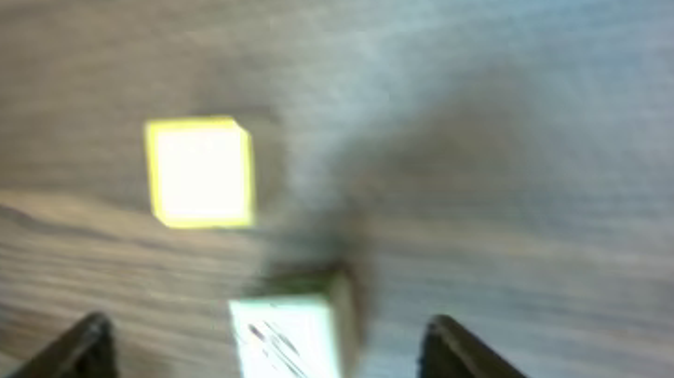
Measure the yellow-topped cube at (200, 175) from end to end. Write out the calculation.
Actual size ≈ 3.2 cm
Opposite edges: (198, 117), (202, 225)
Size in pixels = sqrt((202 - 198)^2 + (225 - 117)^2) = 108 px
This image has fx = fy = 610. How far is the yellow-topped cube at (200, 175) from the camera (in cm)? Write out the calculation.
Depth = focal length * actual size / size in pixels = 610 * 3.2 / 108 = 18.1 cm
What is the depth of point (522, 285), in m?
0.179
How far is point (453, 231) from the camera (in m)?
0.184
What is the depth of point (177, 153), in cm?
17.8
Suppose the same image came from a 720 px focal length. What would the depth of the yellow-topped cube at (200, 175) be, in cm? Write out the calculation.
Depth = focal length * actual size / size in pixels = 720 * 3.2 / 108 = 21.3 cm
